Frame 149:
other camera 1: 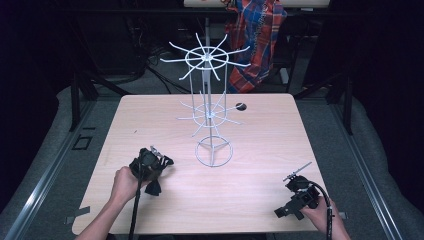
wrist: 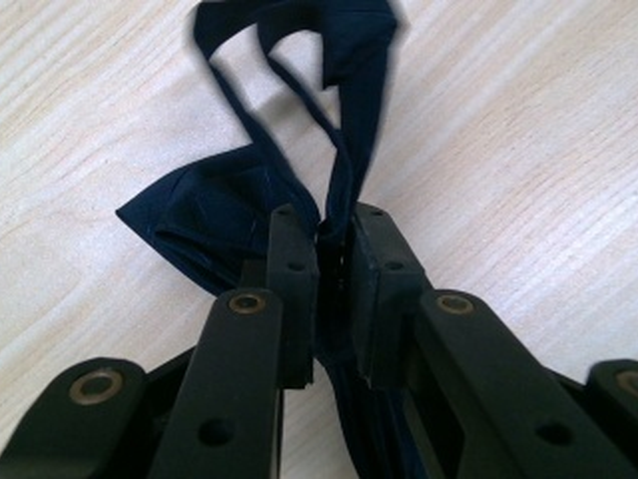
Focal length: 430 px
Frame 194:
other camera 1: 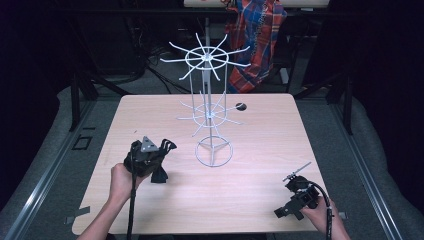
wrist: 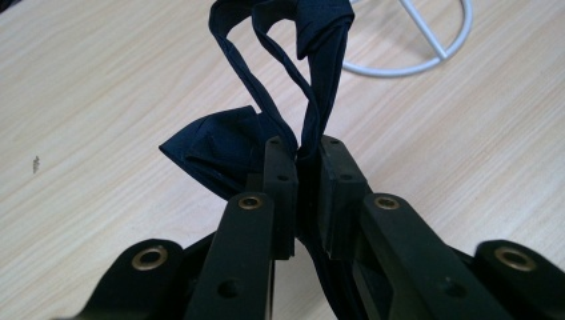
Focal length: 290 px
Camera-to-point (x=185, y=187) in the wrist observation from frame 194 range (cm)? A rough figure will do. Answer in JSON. {"answer_cm": 22}
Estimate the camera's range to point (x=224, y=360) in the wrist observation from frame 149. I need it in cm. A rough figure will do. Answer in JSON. {"answer_cm": 6}
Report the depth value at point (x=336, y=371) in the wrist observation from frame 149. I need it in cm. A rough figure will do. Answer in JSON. {"answer_cm": 11}
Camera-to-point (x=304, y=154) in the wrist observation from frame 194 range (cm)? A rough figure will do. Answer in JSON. {"answer_cm": 10}
